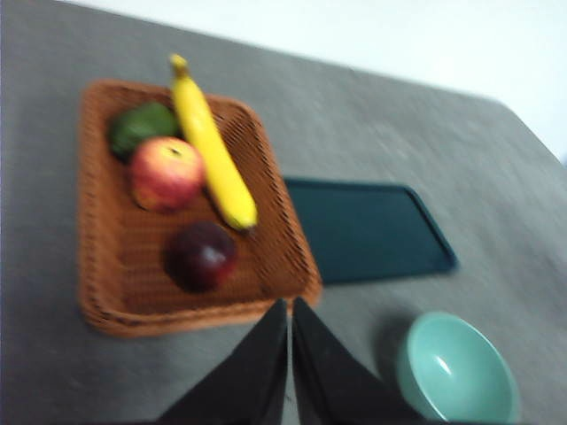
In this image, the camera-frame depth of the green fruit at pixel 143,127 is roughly 40.9 centimetres.
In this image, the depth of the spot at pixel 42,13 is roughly 55.9 centimetres.
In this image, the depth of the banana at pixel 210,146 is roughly 43.3 centimetres.
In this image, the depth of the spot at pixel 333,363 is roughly 8.4 centimetres.
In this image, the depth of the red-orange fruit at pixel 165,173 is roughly 36.7 centimetres.
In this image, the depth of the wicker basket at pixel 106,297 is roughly 29.5 centimetres.
